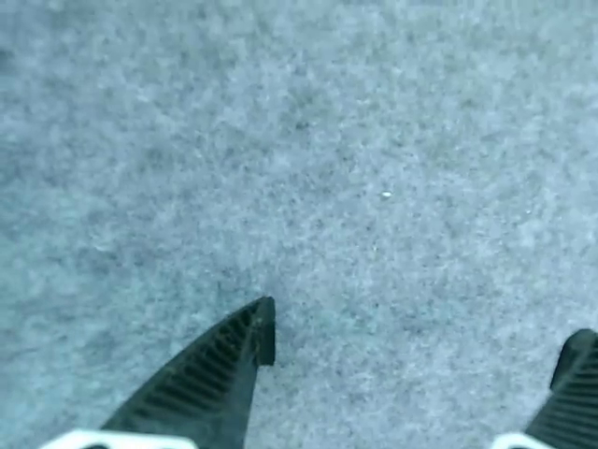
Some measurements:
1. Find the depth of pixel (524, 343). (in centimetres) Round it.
13 cm
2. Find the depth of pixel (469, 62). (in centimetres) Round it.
12 cm
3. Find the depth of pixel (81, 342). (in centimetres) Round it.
11 cm
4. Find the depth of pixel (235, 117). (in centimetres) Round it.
11 cm
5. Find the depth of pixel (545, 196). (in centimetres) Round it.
13 cm
